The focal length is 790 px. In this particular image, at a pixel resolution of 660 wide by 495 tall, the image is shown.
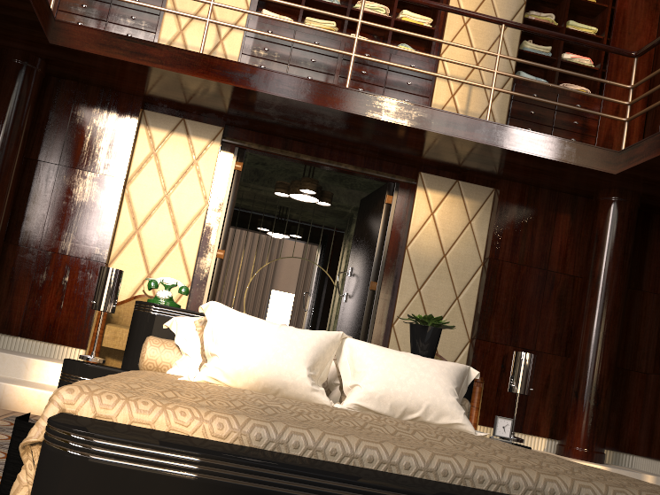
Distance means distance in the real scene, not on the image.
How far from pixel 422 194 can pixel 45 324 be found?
287 cm

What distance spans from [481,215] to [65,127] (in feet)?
10.2

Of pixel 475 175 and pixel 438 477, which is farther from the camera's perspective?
pixel 475 175

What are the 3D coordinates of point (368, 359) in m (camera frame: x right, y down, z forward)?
(0.14, 0.40, 2.77)

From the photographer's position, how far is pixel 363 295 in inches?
238

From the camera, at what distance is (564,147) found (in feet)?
17.6

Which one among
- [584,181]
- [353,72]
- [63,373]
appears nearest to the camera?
[63,373]

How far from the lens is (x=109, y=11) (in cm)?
580

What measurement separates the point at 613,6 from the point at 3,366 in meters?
5.61

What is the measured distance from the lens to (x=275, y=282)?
7.59 m

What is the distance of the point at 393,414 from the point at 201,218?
129 inches

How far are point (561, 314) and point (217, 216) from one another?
265 centimetres

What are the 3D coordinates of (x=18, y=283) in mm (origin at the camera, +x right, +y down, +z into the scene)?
(-2124, 247, 5262)

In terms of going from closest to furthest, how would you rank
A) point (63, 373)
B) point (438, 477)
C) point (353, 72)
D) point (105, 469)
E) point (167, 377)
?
point (105, 469) < point (438, 477) < point (167, 377) < point (63, 373) < point (353, 72)

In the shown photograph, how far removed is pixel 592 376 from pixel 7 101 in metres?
4.34

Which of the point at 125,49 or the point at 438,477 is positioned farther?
the point at 125,49

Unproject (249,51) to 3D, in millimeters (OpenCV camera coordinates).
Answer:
(-606, -1466, 5928)

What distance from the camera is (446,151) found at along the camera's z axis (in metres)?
5.58

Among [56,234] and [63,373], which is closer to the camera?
[63,373]

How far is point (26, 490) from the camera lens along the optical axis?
4.53ft

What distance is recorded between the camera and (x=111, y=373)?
3012mm

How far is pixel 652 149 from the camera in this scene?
5.01 m

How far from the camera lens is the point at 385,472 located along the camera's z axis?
1.47m
